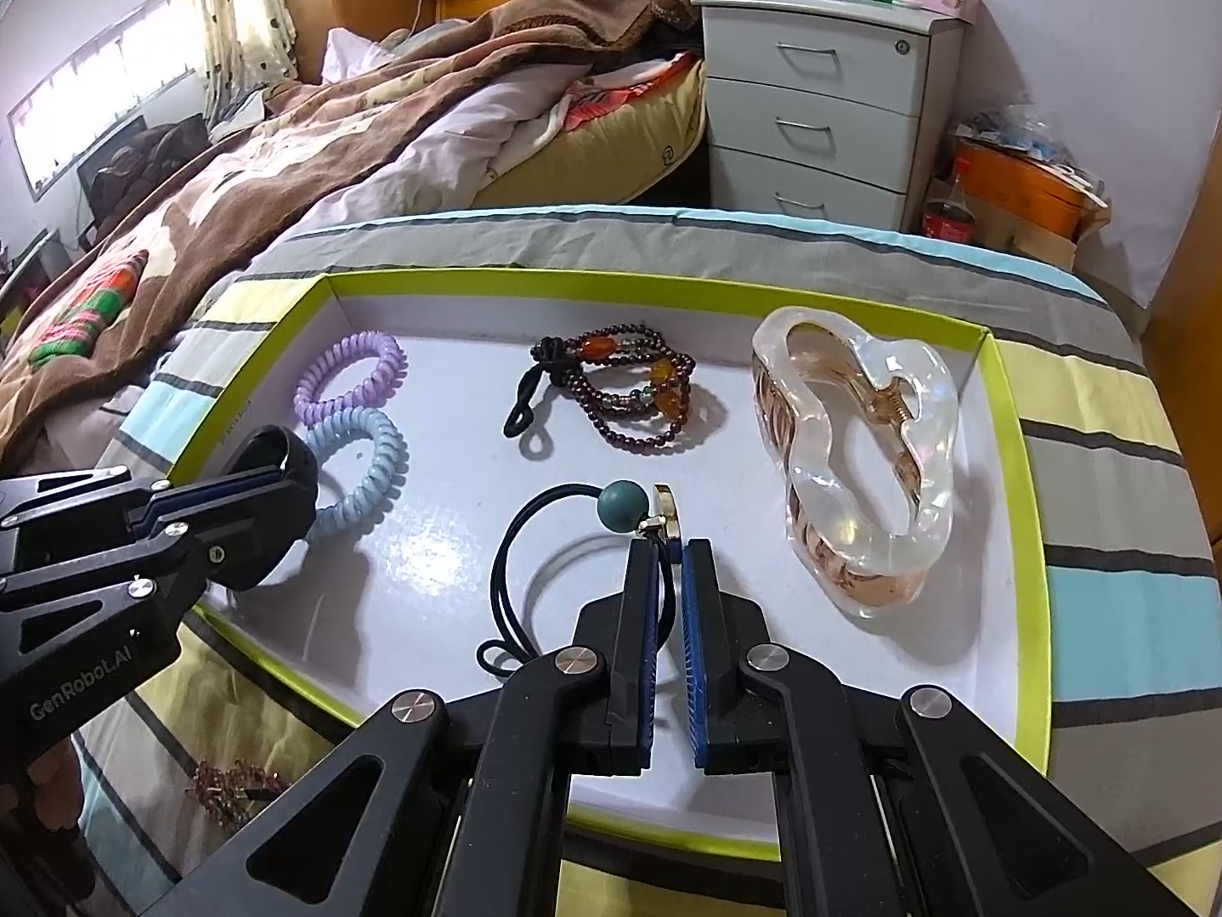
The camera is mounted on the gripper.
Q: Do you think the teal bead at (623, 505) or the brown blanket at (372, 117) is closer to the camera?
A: teal bead
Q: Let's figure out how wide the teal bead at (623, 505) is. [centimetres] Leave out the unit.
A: 1.3
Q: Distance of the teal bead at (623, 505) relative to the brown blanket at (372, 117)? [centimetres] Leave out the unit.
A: 104.9
